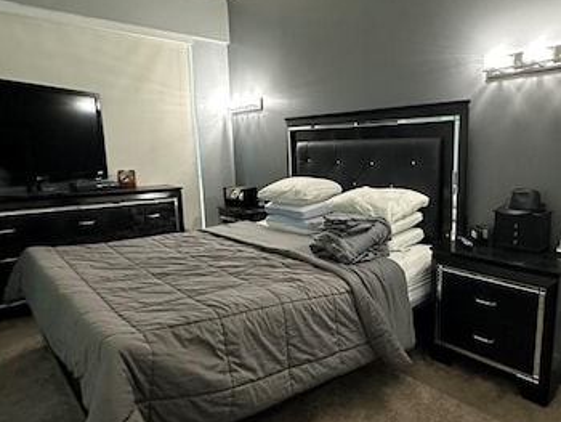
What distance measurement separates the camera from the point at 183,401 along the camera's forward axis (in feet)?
5.24

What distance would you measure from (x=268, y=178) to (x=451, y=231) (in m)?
2.41

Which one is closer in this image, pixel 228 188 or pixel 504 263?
pixel 504 263

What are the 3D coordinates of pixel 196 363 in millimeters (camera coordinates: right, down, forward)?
(-294, 573, 1630)

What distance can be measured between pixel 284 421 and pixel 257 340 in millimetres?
594

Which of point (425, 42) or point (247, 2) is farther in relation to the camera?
point (247, 2)

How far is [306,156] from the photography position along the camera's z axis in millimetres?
3992

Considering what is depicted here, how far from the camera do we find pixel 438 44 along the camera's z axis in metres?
2.77

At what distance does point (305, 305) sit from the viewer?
6.32ft

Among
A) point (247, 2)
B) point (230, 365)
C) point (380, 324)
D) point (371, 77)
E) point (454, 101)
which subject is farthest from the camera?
point (247, 2)

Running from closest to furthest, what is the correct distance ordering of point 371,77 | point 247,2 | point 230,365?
point 230,365 → point 371,77 → point 247,2

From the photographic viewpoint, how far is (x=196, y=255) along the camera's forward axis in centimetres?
272

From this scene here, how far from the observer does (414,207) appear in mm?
2703

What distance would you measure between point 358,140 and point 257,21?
201cm

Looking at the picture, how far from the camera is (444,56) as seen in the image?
8.99 ft

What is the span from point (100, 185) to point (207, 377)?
327 cm

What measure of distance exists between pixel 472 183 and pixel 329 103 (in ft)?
5.28

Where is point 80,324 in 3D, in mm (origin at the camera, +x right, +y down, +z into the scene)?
(-745, 447, 1784)

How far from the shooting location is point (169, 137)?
494 cm

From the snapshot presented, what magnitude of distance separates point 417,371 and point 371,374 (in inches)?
11.3

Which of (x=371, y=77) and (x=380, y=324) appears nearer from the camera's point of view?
(x=380, y=324)

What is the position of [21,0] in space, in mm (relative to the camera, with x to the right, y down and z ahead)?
(-2100, -1760, 4042)

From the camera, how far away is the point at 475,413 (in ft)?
6.37
